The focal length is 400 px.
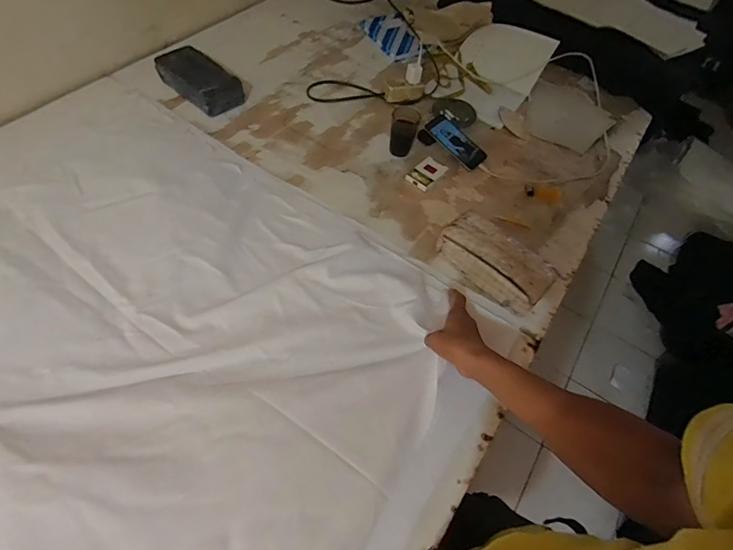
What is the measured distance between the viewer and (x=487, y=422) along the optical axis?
64.6 cm

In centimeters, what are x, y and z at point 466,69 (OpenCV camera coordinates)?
(28.8, -59.3, 116.4)

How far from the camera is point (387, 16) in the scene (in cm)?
128.4

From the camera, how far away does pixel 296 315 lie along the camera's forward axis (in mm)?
701

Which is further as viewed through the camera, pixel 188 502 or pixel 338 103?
pixel 338 103

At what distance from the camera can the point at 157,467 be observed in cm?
52.9

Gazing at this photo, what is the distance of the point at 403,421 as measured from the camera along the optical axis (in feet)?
2.02

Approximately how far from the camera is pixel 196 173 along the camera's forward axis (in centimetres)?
84.2

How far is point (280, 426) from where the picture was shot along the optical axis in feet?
1.85

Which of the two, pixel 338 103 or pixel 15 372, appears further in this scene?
pixel 338 103

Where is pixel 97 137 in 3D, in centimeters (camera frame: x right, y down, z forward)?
(-59.0, -30.2, 88.6)

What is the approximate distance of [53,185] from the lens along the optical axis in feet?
2.64

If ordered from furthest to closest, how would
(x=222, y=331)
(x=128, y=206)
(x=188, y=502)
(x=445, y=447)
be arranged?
(x=128, y=206), (x=222, y=331), (x=445, y=447), (x=188, y=502)

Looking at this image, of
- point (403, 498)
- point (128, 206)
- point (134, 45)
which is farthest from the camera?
point (134, 45)

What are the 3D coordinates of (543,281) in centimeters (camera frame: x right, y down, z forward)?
(31.9, 1.2, 72.7)

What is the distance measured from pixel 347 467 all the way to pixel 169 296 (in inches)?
16.59

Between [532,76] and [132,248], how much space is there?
3.611 ft

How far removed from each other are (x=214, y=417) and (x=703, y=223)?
7.742 ft

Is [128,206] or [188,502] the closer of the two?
[188,502]

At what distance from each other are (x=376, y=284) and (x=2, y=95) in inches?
36.48

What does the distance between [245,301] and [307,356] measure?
153mm

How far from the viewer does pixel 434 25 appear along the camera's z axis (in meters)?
1.30

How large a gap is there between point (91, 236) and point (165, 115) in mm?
368
